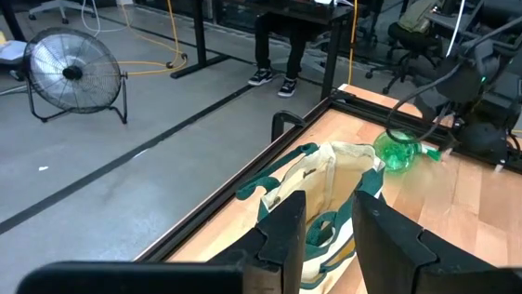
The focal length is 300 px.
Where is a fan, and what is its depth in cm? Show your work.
Position in the image: (75, 77)
Edges: (74, 112), (76, 30)
Size in pixels = √((76 − 74)² + (112 − 30)²) = 82 px
Actual size ≈ 53.8 cm
Depth = focal length × actual size ÷ size in pixels = 300 × 53.8 ÷ 82 = 196.8 cm
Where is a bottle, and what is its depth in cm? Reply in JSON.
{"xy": [397, 153], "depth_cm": 59.6}
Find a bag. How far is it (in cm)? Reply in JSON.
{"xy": [413, 21], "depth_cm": 296.3}
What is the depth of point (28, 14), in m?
3.42
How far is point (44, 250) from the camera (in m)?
1.32
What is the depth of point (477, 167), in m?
0.67
